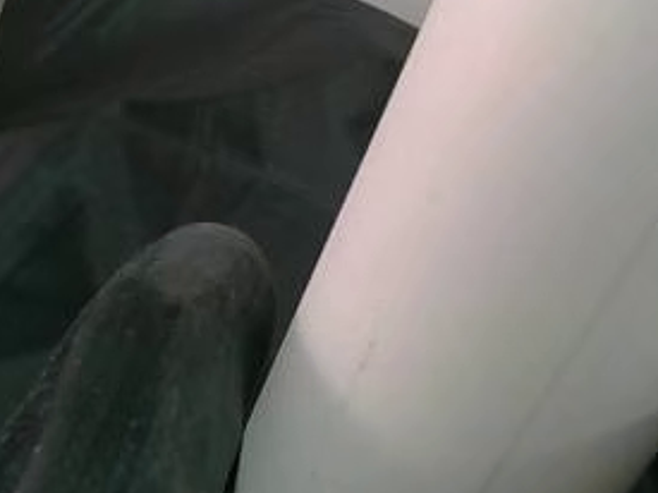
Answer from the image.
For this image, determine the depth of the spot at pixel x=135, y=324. about 2.8 in
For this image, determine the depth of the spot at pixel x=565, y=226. about 2.4 in
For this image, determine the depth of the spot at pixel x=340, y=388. about 2.8 in
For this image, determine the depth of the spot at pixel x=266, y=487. about 3.0 in
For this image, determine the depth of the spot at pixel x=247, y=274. about 3.3 in
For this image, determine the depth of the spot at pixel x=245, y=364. about 3.1 in
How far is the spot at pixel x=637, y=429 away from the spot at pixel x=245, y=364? about 1.2 in
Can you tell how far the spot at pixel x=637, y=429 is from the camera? about 2.8 in
